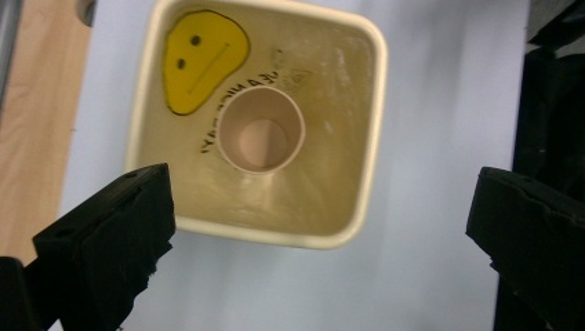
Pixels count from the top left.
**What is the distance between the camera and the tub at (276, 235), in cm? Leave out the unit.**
18.7

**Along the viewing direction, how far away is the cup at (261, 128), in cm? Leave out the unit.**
31.8

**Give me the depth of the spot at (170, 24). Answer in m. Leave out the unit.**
0.196

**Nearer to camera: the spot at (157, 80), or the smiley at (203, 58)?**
spot at (157, 80)

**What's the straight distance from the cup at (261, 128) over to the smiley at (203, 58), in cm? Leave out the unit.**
10.2

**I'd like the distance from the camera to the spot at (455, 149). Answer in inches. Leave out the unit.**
13.5

